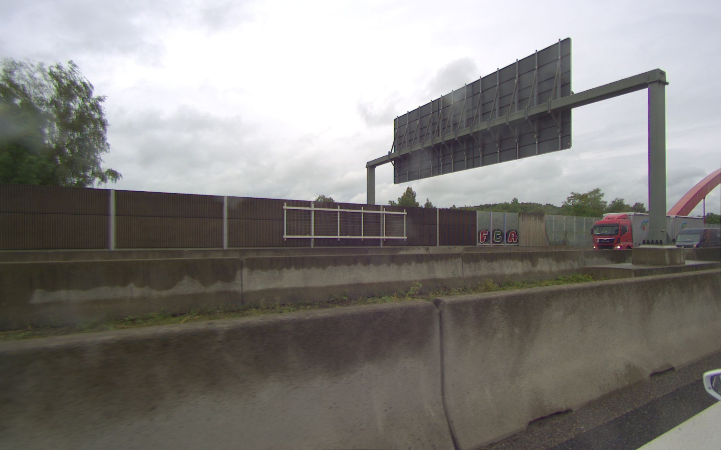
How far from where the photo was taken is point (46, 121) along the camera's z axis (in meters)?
31.9

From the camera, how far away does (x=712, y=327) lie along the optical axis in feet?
16.8

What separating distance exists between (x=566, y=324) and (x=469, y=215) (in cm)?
3239

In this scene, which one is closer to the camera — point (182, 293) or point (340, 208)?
point (182, 293)

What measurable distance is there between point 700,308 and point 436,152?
65.7 ft

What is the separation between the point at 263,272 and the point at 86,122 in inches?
1374

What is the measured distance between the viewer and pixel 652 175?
13.4m

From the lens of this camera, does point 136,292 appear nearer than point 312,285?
Yes

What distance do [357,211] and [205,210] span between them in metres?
10.9

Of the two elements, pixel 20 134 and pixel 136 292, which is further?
pixel 20 134

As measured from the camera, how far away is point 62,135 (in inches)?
1267

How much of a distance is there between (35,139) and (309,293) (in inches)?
1163

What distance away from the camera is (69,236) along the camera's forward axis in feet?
64.3

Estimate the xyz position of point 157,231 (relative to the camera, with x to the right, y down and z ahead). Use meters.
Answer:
(-12.08, 0.19, 21.72)

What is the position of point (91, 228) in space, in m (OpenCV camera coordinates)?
(-14.77, 0.02, 20.10)

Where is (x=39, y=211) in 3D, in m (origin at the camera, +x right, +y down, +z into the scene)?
(-16.61, -0.79, 18.99)

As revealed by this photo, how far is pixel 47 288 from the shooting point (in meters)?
5.78

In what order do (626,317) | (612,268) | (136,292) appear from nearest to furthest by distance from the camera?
(626,317), (136,292), (612,268)

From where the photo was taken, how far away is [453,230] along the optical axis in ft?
111

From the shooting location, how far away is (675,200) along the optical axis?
194ft

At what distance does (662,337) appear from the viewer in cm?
440

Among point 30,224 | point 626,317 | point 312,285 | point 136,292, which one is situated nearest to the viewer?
point 626,317

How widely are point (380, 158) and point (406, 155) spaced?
254 centimetres
